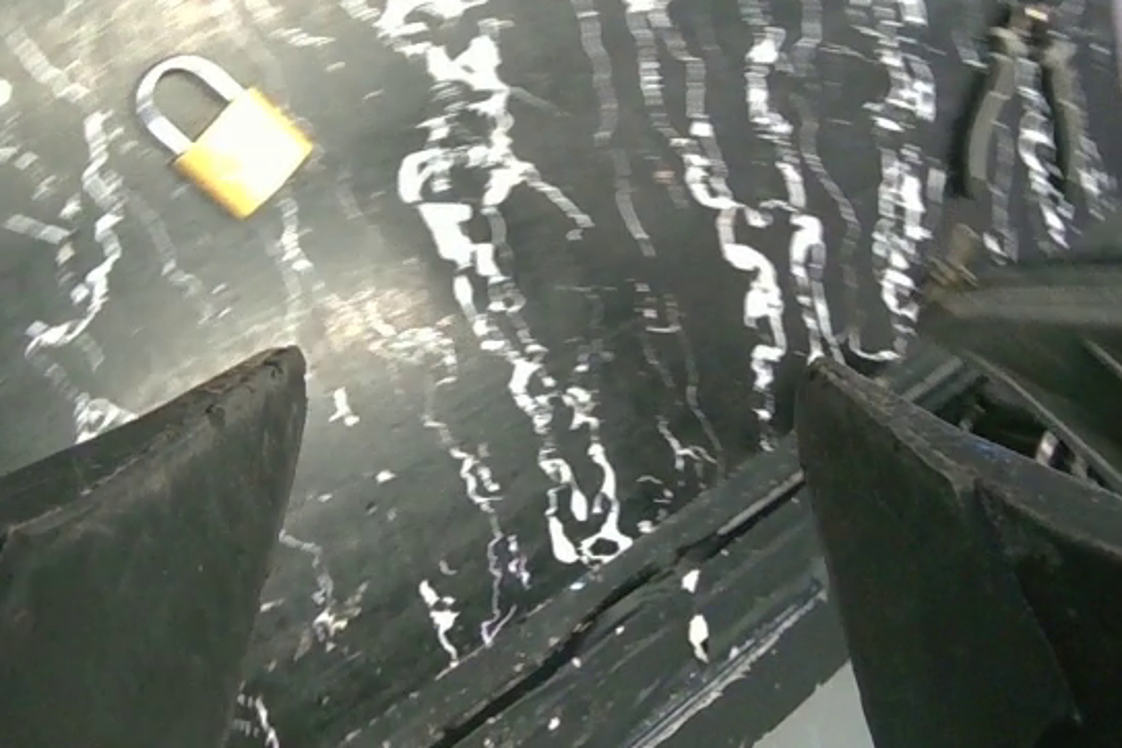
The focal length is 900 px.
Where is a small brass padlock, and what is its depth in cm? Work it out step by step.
Location: (251, 149)
Edge pixels: (151, 69), (278, 187)
Size in pixels = √((278 − 151)² + (187 − 69)²) = 173 px
Actual size ≈ 5.9 cm
Depth = focal length × actual size ÷ size in pixels = 900 × 5.9 ÷ 173 = 30.7 cm
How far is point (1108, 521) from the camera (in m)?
0.08
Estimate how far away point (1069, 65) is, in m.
0.59
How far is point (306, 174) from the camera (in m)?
0.34
